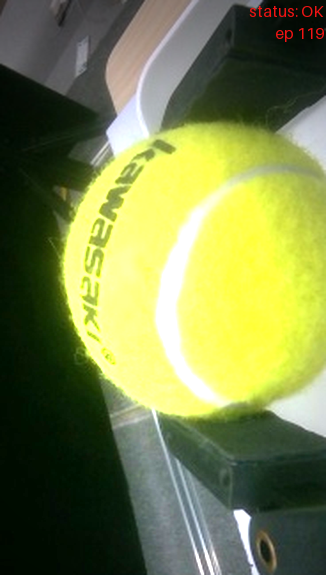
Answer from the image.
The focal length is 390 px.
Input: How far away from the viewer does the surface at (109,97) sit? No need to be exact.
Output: 1.58 m
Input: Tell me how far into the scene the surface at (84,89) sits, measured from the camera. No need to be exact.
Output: 1.70 m
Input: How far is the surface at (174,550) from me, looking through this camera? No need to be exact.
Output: 1.13 m
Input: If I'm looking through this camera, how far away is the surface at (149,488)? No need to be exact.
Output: 1.22 m
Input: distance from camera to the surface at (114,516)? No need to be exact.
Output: 1.09 m
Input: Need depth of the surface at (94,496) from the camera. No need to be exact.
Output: 1.07 m
